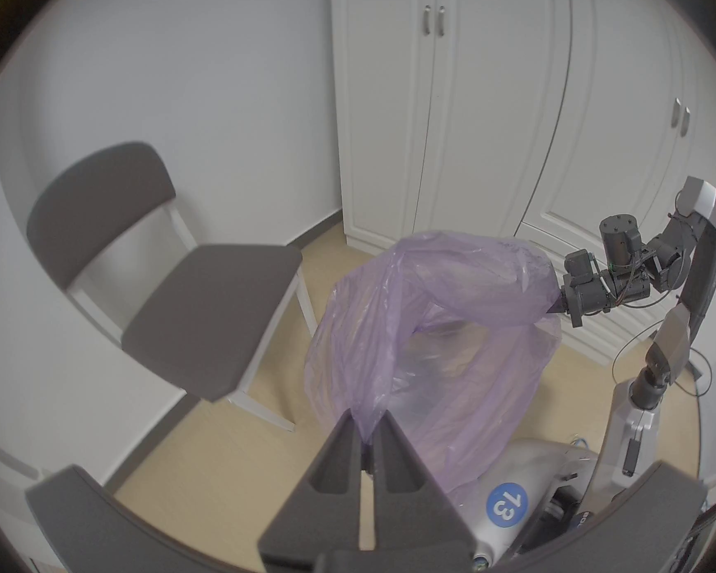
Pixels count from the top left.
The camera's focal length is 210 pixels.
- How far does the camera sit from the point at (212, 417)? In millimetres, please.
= 588
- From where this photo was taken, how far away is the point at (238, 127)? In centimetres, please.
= 65.1
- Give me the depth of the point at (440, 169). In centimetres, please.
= 70.0
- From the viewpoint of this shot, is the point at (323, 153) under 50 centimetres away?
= no
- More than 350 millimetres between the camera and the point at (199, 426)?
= yes
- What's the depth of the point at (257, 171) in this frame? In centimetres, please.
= 81.5
